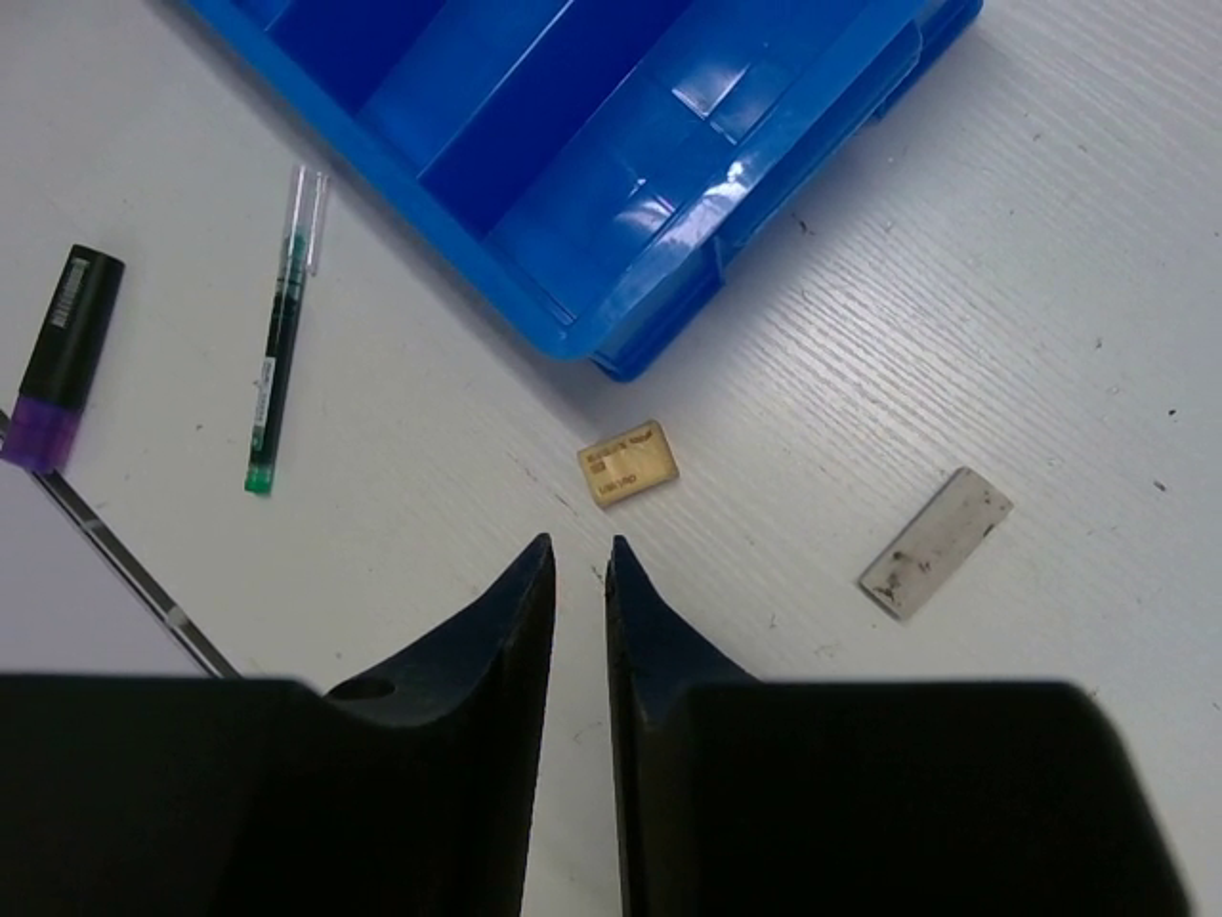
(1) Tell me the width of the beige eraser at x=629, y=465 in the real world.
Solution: 2.3 centimeters
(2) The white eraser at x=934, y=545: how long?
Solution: 5.5 centimeters
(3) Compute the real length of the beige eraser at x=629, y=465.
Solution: 3.3 centimeters
